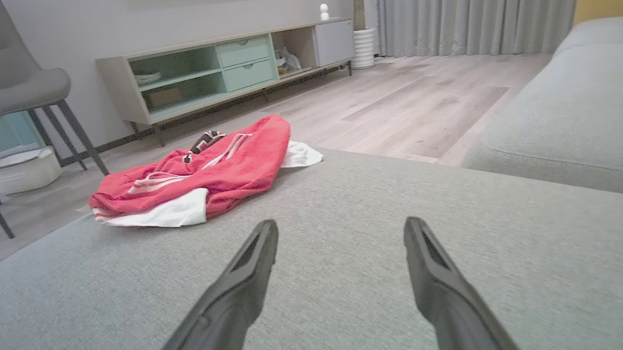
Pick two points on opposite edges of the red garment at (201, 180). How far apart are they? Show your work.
Physical size: about 21.5 cm
Edge pixels: (105, 216), (287, 149)
Apparent size = sqrt((287 - 105)^2 + (216 - 149)^2) = 194 px
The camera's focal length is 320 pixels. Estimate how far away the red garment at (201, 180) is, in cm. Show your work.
Depth = focal length * physical size / apparent size = 320 * 21.5 / 194 = 35.5 cm
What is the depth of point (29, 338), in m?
0.248
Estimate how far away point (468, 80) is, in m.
2.320
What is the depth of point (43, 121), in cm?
166.2
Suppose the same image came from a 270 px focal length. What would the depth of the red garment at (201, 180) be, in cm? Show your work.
Depth = focal length * physical size / apparent size = 270 * 21.5 / 194 = 29.9 cm
